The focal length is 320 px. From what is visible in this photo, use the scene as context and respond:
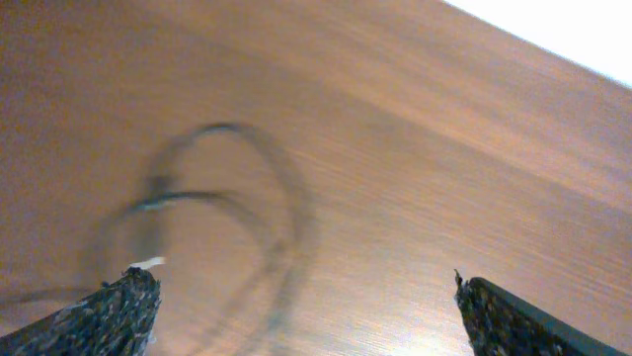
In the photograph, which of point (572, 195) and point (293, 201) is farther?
point (572, 195)

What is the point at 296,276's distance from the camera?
30.8 centimetres

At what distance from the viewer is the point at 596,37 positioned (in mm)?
342

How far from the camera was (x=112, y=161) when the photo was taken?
291 millimetres

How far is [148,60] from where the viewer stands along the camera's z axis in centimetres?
30.6

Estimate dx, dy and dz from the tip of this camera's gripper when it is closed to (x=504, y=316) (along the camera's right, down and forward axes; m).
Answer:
(0.047, 0.000, -0.017)

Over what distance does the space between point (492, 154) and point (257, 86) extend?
0.872ft

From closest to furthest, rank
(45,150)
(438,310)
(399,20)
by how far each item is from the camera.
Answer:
(45,150) < (438,310) < (399,20)

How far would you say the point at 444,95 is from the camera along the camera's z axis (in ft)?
1.160

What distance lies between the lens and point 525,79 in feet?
1.224

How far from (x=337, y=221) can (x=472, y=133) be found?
0.594 feet

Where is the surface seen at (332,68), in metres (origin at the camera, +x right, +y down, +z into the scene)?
(0.016, -0.115, 0.335)

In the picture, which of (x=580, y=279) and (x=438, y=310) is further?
(x=580, y=279)

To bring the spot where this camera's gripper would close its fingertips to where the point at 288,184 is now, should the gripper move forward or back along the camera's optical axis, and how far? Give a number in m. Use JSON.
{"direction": "forward", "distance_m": 0.220}

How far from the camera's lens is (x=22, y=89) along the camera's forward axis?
28.5 cm

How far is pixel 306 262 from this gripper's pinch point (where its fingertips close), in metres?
0.221

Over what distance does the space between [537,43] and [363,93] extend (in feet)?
0.746

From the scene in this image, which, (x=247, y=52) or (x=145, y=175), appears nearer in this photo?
(x=145, y=175)

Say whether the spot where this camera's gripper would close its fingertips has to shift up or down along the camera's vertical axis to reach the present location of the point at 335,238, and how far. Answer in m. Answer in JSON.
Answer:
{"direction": "down", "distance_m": 0.026}

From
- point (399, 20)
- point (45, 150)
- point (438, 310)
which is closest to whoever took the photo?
point (45, 150)

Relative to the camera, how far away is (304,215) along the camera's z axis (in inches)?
12.41

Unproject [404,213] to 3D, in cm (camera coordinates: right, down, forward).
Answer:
(9.0, 3.6, 33.2)

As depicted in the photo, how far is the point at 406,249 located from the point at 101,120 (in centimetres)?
31.9

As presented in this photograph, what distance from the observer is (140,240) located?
28.9cm

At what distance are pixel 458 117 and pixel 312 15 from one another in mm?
193

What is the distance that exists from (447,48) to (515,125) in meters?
0.117

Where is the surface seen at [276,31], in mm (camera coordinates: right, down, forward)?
(-42, -152, 329)
